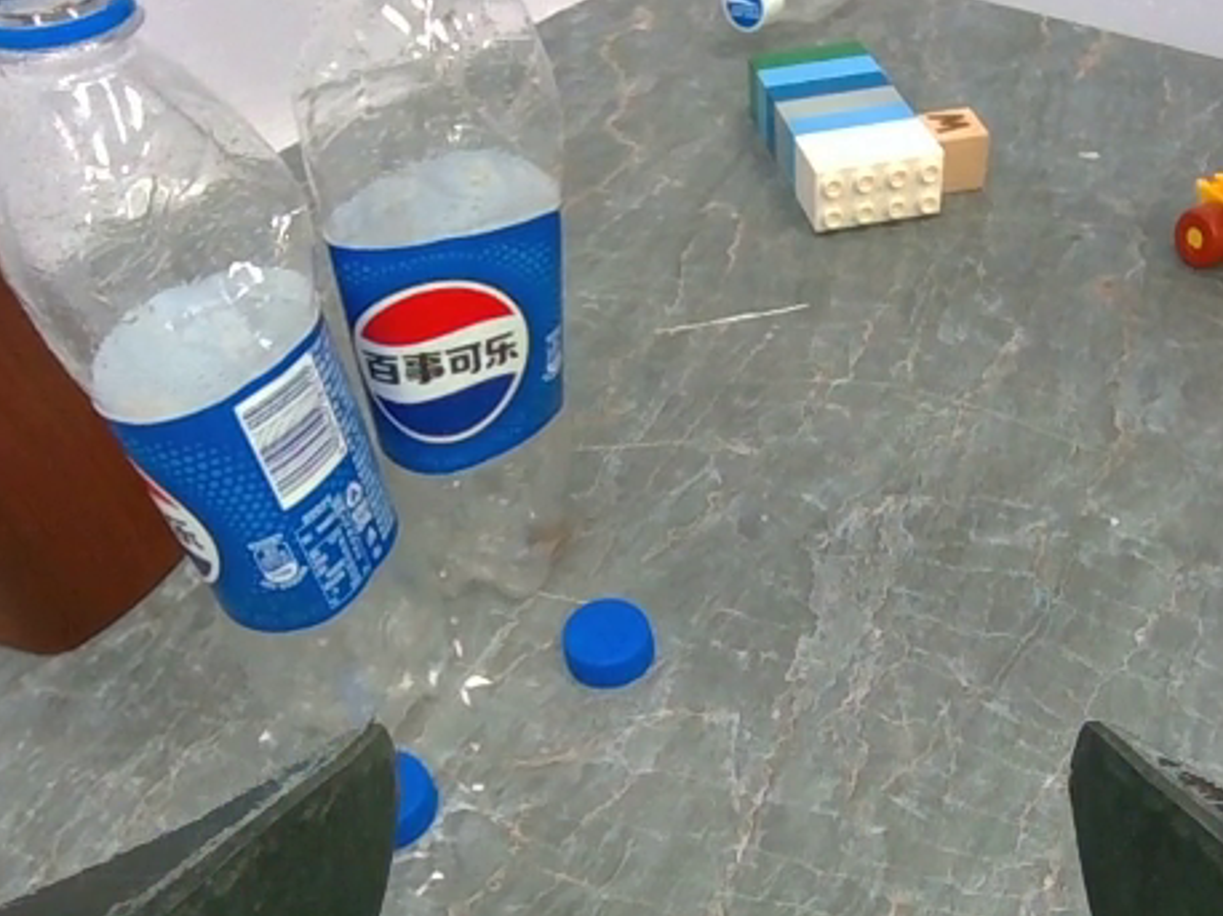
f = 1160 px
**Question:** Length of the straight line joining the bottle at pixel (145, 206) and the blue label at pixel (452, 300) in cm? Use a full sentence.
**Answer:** The bottle at pixel (145, 206) and the blue label at pixel (452, 300) are 9.3 centimeters apart.

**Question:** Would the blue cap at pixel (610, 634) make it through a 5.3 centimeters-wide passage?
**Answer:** yes

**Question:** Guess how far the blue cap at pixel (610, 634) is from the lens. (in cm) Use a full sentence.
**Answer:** The blue cap at pixel (610, 634) sits 38.5 centimeters from the camera.

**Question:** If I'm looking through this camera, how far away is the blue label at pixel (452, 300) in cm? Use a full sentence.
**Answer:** The range from the camera to the blue label at pixel (452, 300) is 31.9 centimeters.

